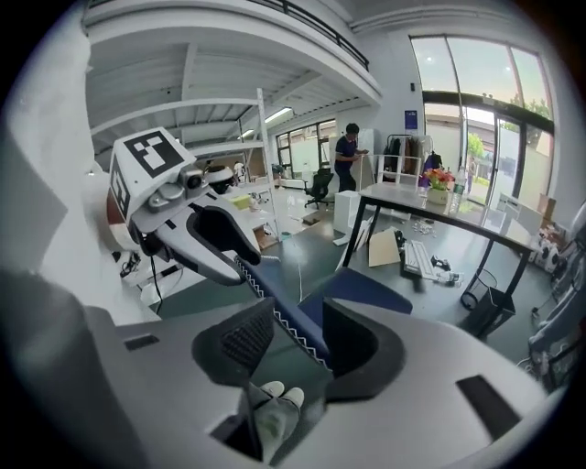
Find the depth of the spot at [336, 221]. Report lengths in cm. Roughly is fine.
185cm

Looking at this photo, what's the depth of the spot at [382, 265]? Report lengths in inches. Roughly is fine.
49in

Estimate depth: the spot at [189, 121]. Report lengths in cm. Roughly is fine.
108cm

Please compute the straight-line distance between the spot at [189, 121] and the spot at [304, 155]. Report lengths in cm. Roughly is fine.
496cm

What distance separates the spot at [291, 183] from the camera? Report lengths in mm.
5991mm

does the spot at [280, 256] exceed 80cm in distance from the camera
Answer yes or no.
yes

